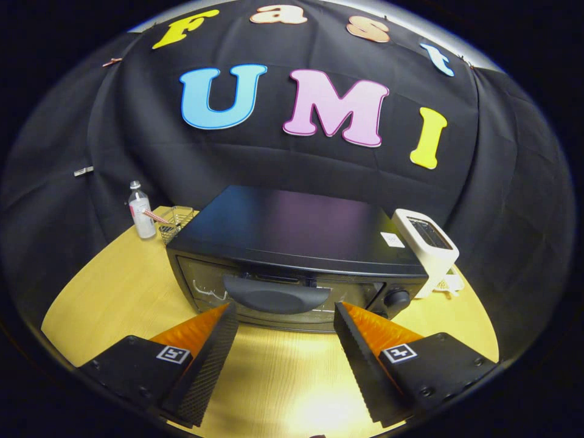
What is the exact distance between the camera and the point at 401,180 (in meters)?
0.717

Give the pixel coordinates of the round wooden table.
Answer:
(109, 286)

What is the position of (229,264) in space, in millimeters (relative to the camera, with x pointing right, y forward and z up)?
(-65, 193, -54)

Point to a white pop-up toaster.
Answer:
(427, 243)

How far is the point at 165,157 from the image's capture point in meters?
0.641

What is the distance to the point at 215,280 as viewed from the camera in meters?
0.210

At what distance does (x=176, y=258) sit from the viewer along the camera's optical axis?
0.198m

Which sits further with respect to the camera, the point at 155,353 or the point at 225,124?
the point at 225,124

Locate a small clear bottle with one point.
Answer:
[137, 210]

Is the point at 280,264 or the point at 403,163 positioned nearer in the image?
the point at 280,264

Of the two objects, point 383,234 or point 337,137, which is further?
point 337,137

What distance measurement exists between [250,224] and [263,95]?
1.943ft

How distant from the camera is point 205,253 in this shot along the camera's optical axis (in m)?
0.191

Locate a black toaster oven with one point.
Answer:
(286,237)

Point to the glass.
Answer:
[207,292]

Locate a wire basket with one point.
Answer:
(175, 221)

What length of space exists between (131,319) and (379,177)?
0.895 m

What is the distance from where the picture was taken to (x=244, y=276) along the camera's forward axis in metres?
0.198

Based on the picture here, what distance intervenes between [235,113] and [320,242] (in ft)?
2.066

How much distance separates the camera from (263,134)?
25.17 inches

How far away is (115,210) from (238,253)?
884 mm

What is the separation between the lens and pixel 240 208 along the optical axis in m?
0.295

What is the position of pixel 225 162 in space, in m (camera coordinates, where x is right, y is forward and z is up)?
(-0.245, 0.686, 0.245)
